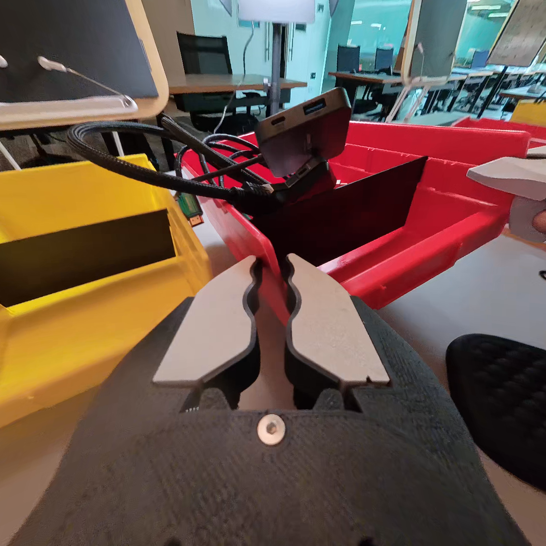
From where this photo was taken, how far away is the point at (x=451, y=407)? 5.8cm.
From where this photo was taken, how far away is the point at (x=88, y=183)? 33.1cm.
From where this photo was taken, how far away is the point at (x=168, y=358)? 6.9cm.
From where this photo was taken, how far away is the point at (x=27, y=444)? 17.8cm.
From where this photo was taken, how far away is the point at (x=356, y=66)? 288.9cm.
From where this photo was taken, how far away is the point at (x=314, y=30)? 458.3cm.
